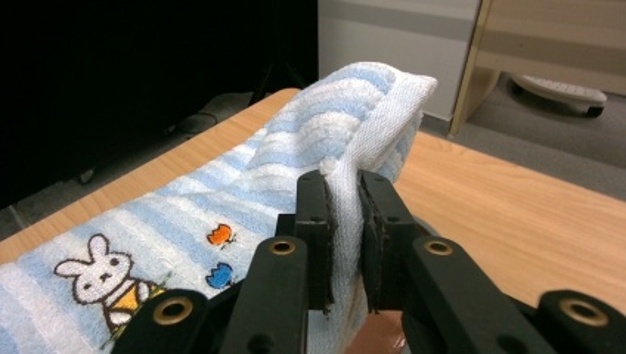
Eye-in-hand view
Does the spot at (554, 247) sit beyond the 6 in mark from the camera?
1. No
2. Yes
2. Yes
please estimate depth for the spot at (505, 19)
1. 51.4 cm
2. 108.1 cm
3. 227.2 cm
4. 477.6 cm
2. 108.1 cm
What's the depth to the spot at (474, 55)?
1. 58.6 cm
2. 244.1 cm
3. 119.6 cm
3. 119.6 cm
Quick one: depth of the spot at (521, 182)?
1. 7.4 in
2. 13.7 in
2. 13.7 in
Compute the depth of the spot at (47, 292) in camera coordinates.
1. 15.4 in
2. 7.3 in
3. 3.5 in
3. 3.5 in
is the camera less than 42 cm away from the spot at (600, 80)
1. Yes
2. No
2. No
